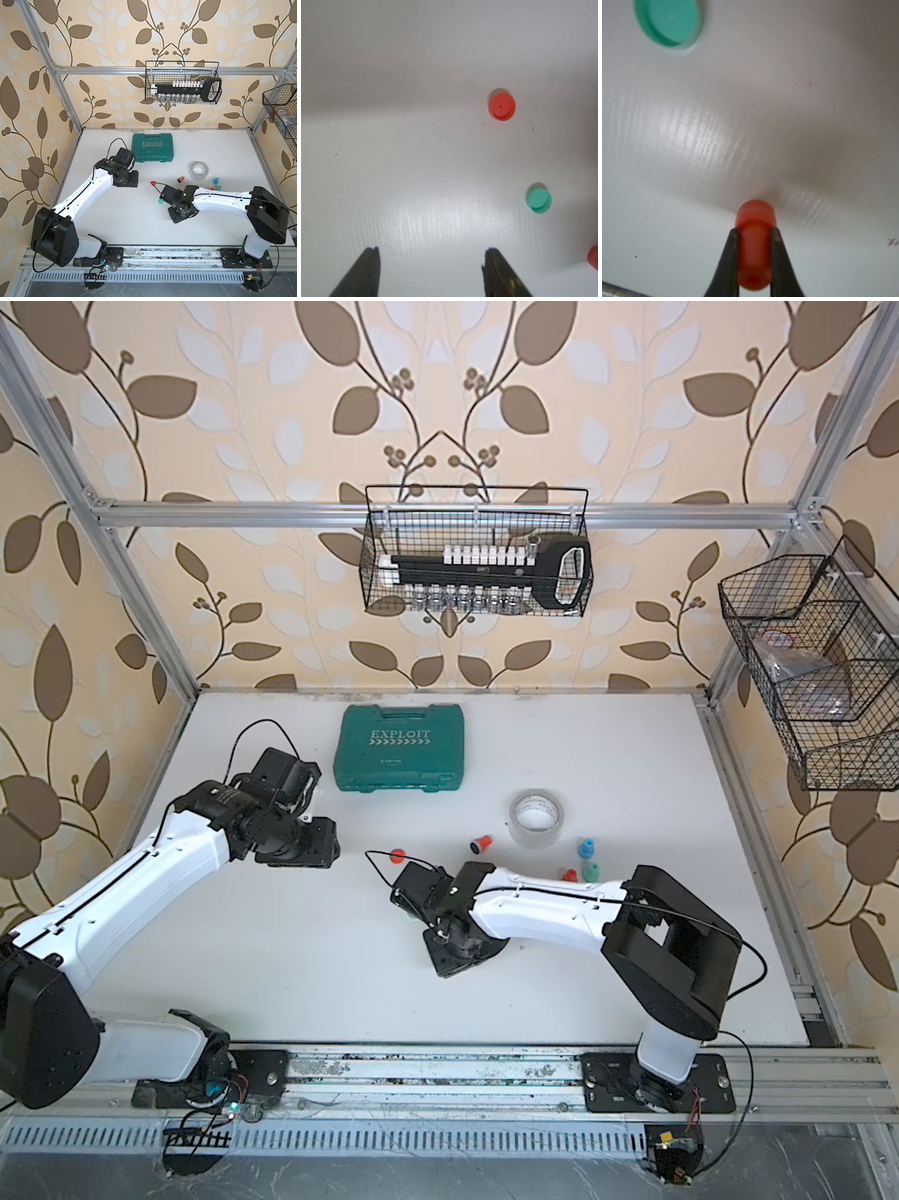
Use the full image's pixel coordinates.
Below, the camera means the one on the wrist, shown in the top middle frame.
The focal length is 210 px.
- check: width of the loose red cap at (502,107) < 2 in?
A. Yes B. No
- A
- Find the distance between the loose green cap at (539,199) and the camera.
A. 9 in B. 6 in
- A
